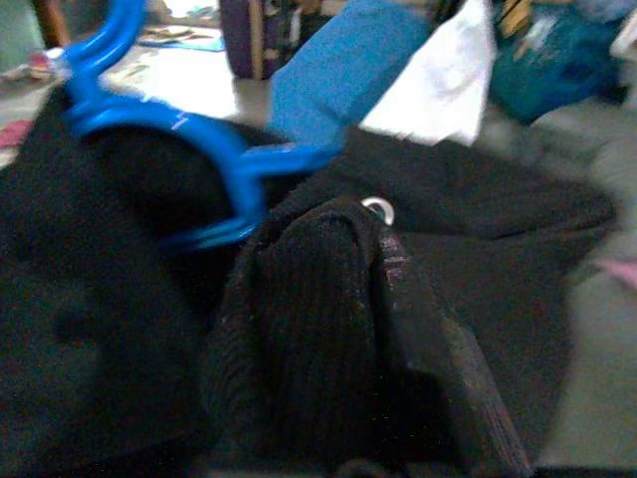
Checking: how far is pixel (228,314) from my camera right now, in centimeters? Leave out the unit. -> 6.5
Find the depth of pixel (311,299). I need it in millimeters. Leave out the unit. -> 66
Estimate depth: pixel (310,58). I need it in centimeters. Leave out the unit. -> 60.2
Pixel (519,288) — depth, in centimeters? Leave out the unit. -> 10.5
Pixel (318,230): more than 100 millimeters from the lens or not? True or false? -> False.
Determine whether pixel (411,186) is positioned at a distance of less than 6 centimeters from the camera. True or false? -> False.
